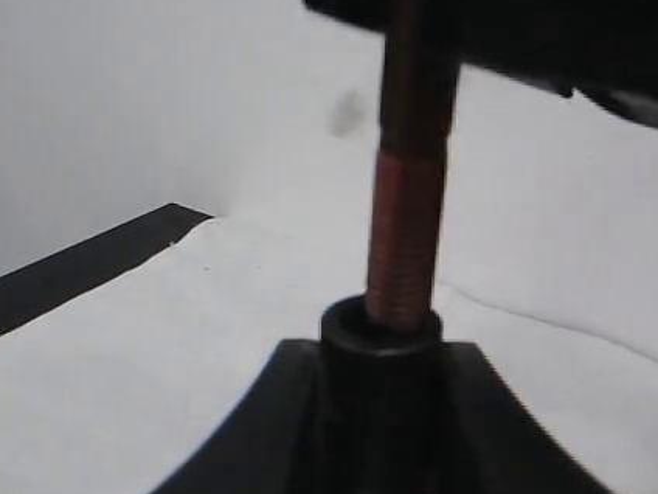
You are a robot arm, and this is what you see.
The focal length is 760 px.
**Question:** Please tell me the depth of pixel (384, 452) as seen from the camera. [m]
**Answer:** From the lens, pixel (384, 452) is about 0.104 m away.

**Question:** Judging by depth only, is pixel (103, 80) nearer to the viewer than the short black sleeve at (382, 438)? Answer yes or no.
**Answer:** no

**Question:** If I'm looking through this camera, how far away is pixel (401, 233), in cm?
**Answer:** The distance from the camera to pixel (401, 233) is 9.6 cm.

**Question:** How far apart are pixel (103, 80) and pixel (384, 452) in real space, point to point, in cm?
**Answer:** The estimated distance from pixel (384, 452) to pixel (103, 80) is 84.3 cm.

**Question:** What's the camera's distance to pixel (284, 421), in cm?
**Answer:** Looking through the camera, pixel (284, 421) is about 9.3 cm away.

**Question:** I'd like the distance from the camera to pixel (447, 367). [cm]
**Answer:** Seen from the camera, pixel (447, 367) lies at a depth of 10.6 cm.

